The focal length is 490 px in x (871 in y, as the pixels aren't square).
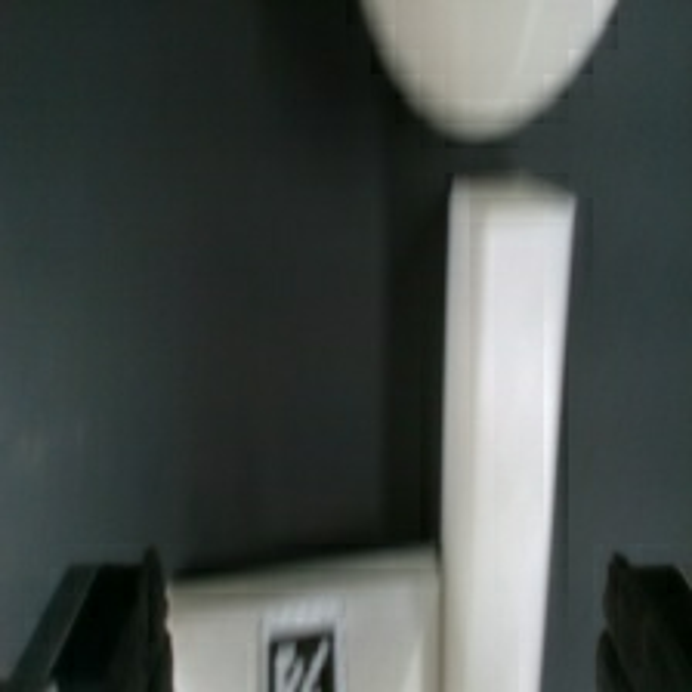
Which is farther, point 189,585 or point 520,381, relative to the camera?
point 189,585

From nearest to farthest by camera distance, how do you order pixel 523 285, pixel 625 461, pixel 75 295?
pixel 523 285, pixel 75 295, pixel 625 461

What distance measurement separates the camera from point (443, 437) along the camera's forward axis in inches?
5.99

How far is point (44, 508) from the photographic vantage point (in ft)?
0.49

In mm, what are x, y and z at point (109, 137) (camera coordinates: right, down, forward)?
(-65, -31, 133)

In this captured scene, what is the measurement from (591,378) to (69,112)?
6.27 inches

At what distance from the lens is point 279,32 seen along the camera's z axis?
0.13 meters

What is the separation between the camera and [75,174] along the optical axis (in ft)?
0.44

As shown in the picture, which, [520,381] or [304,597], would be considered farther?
[304,597]

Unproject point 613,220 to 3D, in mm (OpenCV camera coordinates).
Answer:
(79, -20, 148)

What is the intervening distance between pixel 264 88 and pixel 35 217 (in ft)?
0.22

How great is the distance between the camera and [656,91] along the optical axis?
5.61 inches

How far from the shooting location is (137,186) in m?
0.14

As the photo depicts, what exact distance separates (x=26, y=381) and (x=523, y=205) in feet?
0.46

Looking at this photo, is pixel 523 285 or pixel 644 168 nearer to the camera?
pixel 523 285

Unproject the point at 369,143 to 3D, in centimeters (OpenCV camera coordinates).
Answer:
(0.5, -3.1, 13.8)

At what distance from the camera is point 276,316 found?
0.475ft

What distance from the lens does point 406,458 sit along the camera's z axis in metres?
0.16

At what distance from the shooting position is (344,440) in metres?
0.15

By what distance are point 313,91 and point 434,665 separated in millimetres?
104

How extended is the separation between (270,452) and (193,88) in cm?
6.4

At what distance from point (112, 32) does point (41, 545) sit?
0.09 meters

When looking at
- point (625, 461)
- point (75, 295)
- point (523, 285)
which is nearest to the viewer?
point (523, 285)
